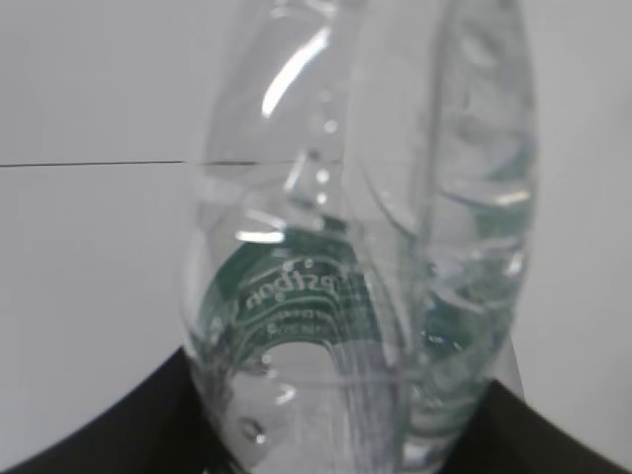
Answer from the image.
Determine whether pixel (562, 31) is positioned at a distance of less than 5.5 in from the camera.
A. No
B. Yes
A. No
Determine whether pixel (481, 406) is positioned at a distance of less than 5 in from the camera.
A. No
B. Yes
B. Yes
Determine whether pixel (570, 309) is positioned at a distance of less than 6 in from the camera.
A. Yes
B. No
B. No
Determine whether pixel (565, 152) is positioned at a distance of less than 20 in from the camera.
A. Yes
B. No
A. Yes
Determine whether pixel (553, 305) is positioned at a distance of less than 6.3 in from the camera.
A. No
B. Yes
A. No
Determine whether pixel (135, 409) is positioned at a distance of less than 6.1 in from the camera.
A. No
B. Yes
B. Yes
